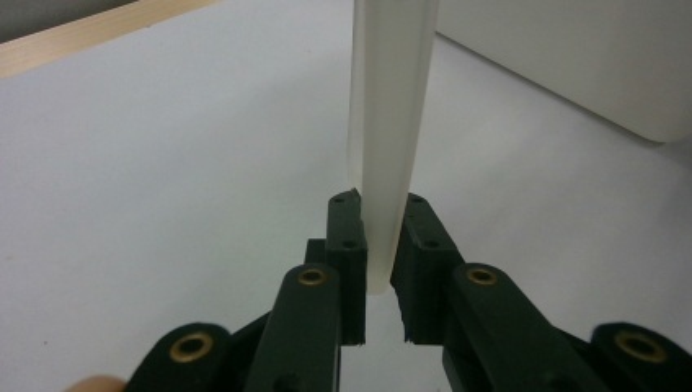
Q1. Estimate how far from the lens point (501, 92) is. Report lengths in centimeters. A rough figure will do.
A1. 29 centimeters

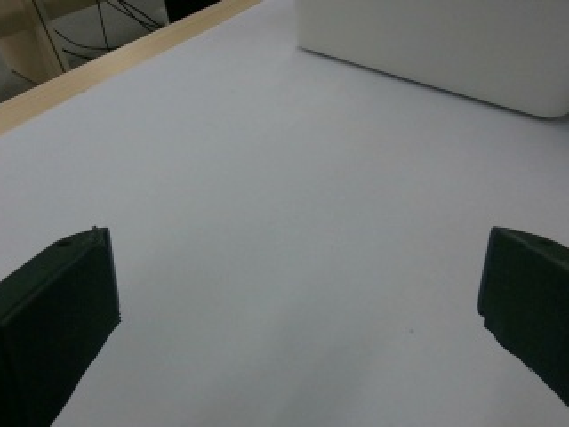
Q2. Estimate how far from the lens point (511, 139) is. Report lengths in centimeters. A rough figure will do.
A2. 32 centimeters

